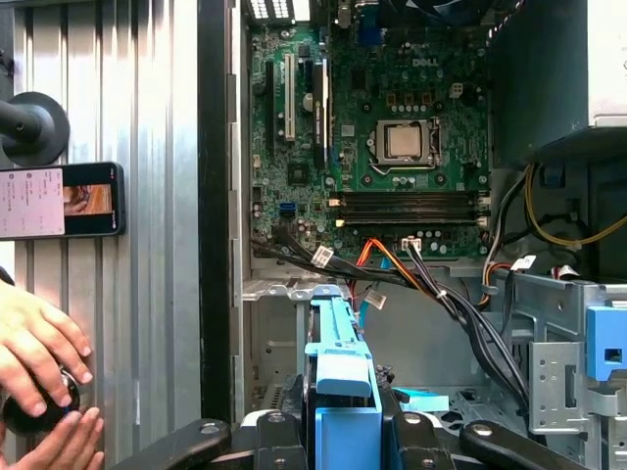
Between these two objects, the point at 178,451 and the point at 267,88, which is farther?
the point at 267,88

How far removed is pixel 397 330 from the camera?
420mm

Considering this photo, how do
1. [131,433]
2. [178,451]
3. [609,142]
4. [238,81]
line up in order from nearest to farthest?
[178,451], [238,81], [609,142], [131,433]

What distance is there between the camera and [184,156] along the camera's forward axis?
0.42 meters

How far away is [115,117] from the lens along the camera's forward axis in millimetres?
424

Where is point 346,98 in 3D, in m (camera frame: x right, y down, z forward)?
(0.034, -0.146, 0.401)

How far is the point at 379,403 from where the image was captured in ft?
0.39

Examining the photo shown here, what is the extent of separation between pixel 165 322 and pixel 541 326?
0.36m

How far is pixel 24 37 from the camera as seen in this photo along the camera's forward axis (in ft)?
1.41

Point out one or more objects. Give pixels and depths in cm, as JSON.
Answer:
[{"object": "phone", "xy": [58, 200], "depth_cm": 41.6}, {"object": "rail", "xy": [339, 358], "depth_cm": 13.2}, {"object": "slatted table", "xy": [147, 127], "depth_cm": 42.3}]

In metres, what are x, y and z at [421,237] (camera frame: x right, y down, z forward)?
(0.110, -0.002, 0.395)

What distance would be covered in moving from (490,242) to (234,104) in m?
0.29

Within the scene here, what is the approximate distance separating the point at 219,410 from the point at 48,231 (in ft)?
1.01

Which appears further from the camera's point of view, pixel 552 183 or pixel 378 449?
pixel 552 183

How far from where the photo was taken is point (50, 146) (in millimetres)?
422

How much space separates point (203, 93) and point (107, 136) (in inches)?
9.41

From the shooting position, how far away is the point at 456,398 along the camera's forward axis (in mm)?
401

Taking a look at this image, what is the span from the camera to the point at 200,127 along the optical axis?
24.6 centimetres
